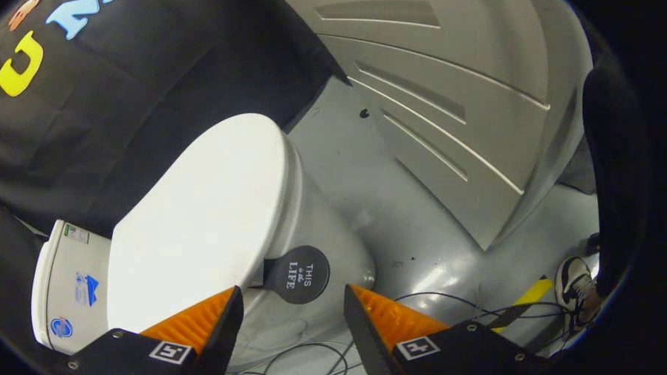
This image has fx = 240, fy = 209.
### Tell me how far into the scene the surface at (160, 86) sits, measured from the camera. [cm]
66.2

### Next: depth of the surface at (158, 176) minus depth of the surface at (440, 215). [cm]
37.0

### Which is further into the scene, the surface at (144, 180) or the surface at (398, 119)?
surface at (144, 180)

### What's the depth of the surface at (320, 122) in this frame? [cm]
81.4

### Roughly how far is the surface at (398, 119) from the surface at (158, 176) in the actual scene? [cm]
98.3

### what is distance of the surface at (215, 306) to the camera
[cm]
10.3

